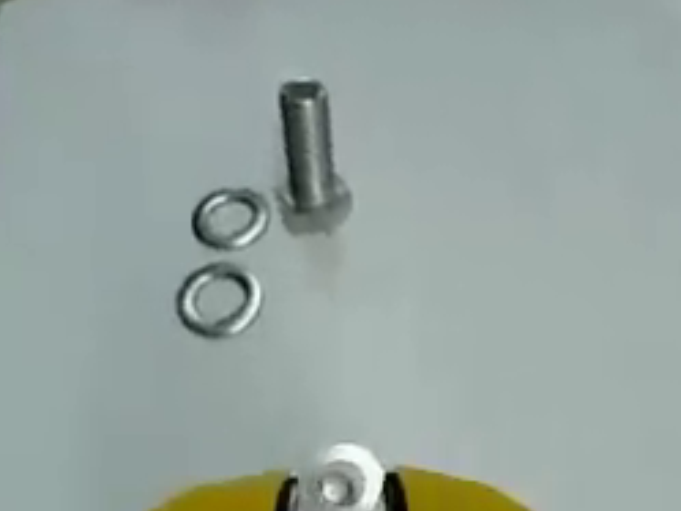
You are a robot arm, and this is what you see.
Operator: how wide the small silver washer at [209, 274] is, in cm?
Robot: 3.5 centimeters
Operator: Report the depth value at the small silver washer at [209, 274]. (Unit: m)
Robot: 0.244 meters
